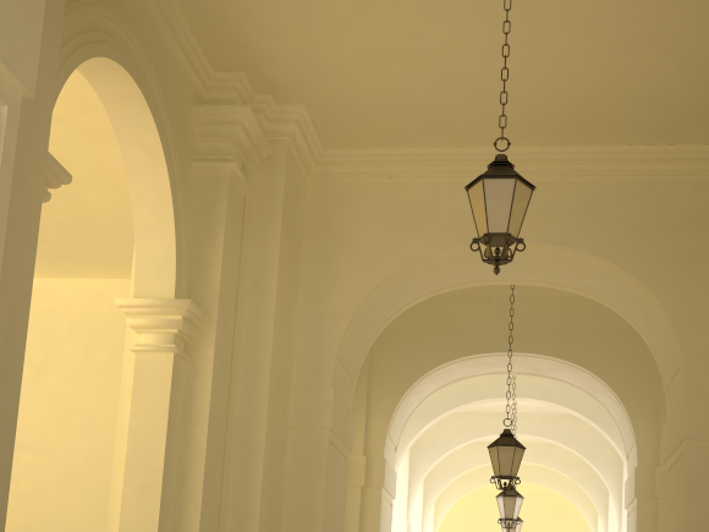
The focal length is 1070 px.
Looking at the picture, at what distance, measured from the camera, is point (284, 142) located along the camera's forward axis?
11.1m

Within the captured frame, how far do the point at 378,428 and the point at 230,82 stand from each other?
6.68 m

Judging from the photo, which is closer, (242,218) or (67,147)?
(242,218)

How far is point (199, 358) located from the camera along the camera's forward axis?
31.7 ft

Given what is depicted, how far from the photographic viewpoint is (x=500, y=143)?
11.5 m

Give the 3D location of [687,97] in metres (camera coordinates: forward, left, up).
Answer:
(10.40, -3.10, 1.54)

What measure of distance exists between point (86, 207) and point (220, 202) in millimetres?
4655

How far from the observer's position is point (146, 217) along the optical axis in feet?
31.1

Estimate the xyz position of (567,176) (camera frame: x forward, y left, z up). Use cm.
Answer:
(1159, -224, 91)

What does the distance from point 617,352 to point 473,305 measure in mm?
2201

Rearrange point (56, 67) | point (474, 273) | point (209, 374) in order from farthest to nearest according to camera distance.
1. point (474, 273)
2. point (209, 374)
3. point (56, 67)

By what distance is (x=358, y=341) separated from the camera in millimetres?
12173

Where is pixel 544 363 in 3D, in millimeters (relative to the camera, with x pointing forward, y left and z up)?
(16012, -2844, -1457)

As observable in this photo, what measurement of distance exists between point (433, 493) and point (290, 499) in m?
17.6

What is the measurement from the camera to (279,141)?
1113 cm

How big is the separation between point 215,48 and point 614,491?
16.7 meters

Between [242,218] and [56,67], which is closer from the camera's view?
[56,67]

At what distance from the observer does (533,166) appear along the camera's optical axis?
456 inches

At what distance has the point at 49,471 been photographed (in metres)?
16.1

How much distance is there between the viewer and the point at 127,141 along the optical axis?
920 centimetres

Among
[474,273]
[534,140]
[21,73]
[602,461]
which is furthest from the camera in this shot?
[602,461]

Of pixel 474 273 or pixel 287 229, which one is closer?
pixel 287 229

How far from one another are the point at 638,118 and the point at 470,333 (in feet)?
18.6
